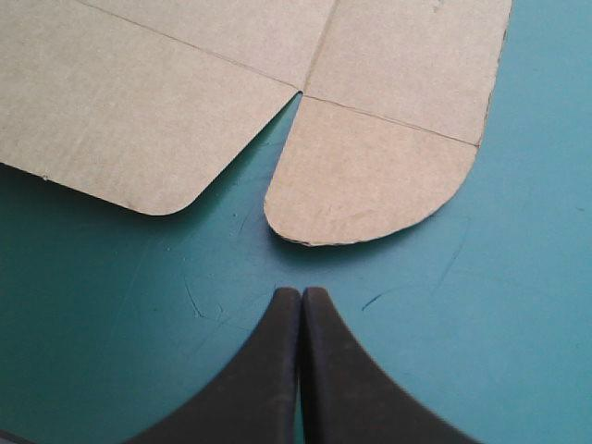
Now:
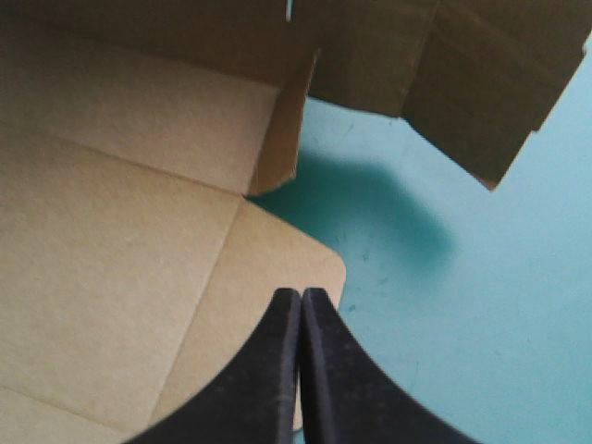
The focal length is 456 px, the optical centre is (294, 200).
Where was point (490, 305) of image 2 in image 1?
[576, 153]
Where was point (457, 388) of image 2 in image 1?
[522, 260]
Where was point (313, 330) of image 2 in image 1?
on the gripper
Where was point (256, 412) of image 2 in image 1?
on the gripper
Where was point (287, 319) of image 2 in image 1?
on the gripper
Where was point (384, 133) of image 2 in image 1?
out of view
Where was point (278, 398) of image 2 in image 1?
on the gripper
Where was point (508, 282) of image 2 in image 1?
out of view
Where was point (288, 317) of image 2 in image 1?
on the gripper
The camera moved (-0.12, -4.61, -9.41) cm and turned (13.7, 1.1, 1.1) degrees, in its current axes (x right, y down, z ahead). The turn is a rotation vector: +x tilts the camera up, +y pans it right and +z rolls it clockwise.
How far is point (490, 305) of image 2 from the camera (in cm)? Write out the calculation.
Same point in image 1: (576, 153)
Lens distortion: small
With the camera's turn undone = (576, 153) rotated by (-13.7, -1.1, -1.1) degrees = (565, 257)
Shift in x = 565 - 490 = 75 px
Pixels from centre = 565 - 294 = 271 px
Depth = (focal length * move right - pixels from centre * move ahead) / shift = (456 * (-0.12) - 271 * (-9.41)) / 75 = (-54.72 - (-2550.11)) / 75 = 2495.39 / 75 = 33.3 cm
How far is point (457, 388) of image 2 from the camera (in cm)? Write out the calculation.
Same point in image 1: (522, 260)
Lens distortion: small
With the camera's turn undone = (522, 260) rotated by (-13.7, -1.1, -1.1) degrees = (527, 371)
Shift in x = 527 - 457 = 70 px
Pixels from centre = 527 - 294 = 233 px
Depth = (focal length * move right - pixels from centre * move ahead) / shift = (456 * (-0.12) - 233 * (-9.41)) / 70 = (-54.72 - (-2192.53)) / 70 = 2137.81 / 70 = 30.5 cm
